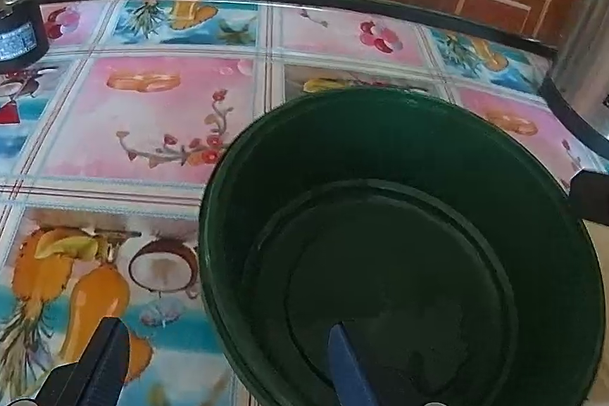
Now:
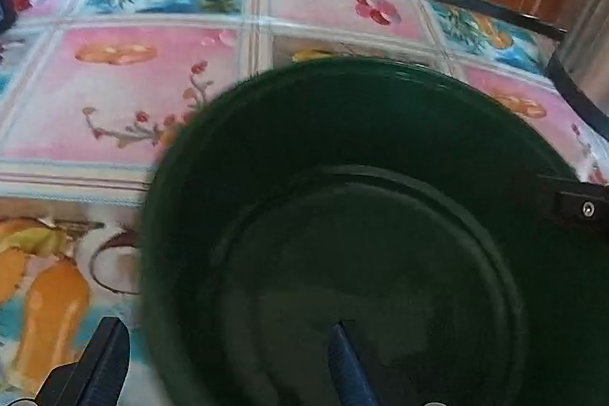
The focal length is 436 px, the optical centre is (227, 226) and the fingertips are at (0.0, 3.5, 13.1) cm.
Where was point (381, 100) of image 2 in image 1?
[390, 124]
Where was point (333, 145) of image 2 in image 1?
[350, 162]
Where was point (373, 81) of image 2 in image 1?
[383, 107]
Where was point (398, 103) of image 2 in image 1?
[404, 126]
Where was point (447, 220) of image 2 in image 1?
[450, 227]
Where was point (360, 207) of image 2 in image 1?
[373, 216]
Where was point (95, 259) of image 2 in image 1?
[133, 263]
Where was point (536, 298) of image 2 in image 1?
[526, 296]
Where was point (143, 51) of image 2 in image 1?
[169, 79]
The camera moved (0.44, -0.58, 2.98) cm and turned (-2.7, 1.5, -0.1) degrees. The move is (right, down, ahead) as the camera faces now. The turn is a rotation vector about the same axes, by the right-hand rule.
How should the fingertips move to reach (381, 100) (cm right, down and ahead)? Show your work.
Same point in image 1: (390, 124)
Lens distortion: too large to triangulate
Estimated depth ≈ 17.0 cm
Right of the camera ≈ 6.5 cm
Down from the camera ≈ -5.3 cm
From the fingertips = (right, down, depth) - fingertips = (6.5, -5.3, 17.0) - (0.0, 3.5, 13.1) = (6.5, -8.8, 3.9) cm
Would closing now pinch that exact spot? no
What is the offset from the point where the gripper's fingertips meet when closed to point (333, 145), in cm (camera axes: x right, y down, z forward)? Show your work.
Same point in image 1: (350, 162)
Lens distortion: small
Without the rotation = (350, 162) rotated by (2.7, -1.5, 0.1) degrees = (339, 142)
Parallax in x = 339 - 333 = 6 px, too small to triangulate
Estimated depth ≈ 18.2 cm
Right of the camera ≈ 4.6 cm
Down from the camera ≈ -3.5 cm
From the fingertips = (right, down, depth) - fingertips = (4.6, -3.5, 18.2) - (0.0, 3.5, 13.1) = (4.6, -7.0, 5.1) cm
Would closing now pinch that exact spot? no
